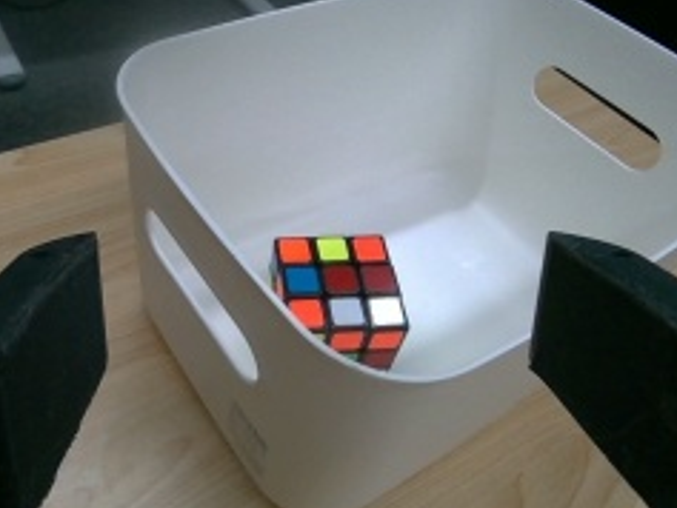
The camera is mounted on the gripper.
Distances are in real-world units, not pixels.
- Between point column 567, row 12 and point column 38, row 478, what's the distance? No need to be exact.
- 359 millimeters
- How far back from point column 38, row 478 is point column 284, row 218 along the optical axis? No need to be exact.
- 314 millimeters
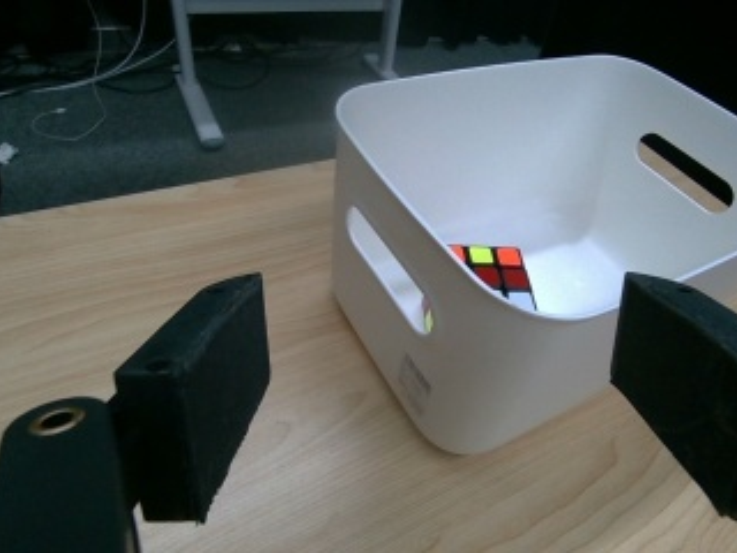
- Between the white plastic bin near column 445, row 381 and the colourful puzzle cube near column 494, row 270, what's the distance? No need to be exact.
- 102 millimeters
